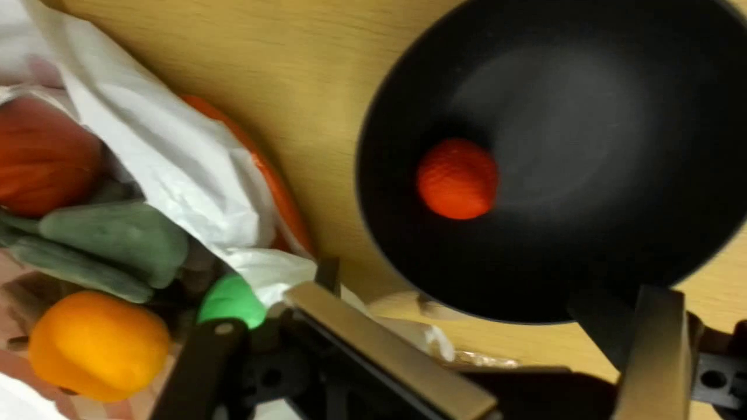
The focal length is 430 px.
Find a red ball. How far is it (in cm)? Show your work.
Position in the image: (457, 179)
Edges: (416, 179), (498, 179)
Size in pixels = 498 - 416 = 82 px
Actual size ≈ 4.3 cm
Distance from the camera = focal length * actual size / size in pixels = 430 * 4.3 / 82 = 22.5 cm
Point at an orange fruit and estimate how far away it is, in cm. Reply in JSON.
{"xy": [99, 346], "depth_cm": 23.7}
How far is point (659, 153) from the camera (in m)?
0.218
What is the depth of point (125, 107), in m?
0.225
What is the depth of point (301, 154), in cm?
27.6
